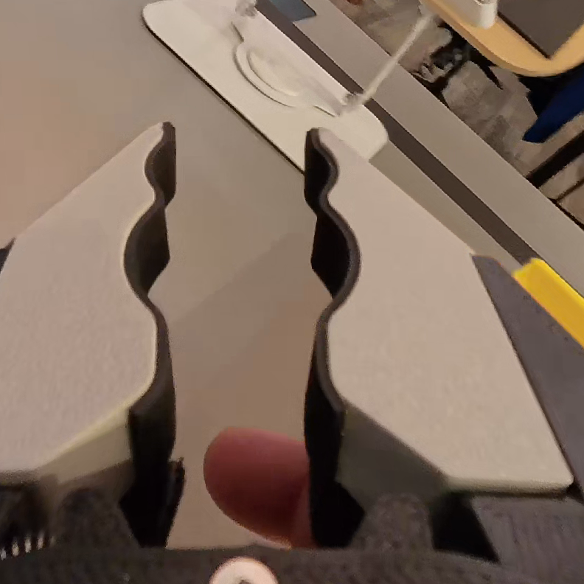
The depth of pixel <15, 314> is 0.080 meters.
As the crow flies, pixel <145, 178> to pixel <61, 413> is 0.050 meters.
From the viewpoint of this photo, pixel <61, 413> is 0.070 meters away.
